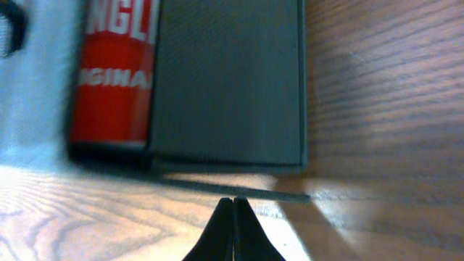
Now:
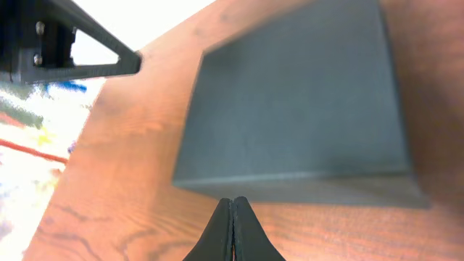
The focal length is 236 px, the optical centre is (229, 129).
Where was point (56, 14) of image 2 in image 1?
out of view
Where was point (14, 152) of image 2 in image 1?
out of view
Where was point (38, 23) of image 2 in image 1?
out of view
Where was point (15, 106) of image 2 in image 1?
out of view
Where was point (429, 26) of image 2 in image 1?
out of view
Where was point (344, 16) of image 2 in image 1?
out of view
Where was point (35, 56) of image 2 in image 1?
out of view
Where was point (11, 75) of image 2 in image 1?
out of view
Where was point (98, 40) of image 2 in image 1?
out of view
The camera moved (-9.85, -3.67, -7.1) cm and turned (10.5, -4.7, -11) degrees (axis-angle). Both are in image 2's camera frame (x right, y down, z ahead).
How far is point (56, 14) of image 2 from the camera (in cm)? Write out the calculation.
In image 1: out of view, so can't triangulate
Estimated depth ≈ 15.2 cm
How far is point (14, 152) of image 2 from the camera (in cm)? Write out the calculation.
In image 1: out of view, so can't triangulate
Estimated depth ≈ 87.6 cm
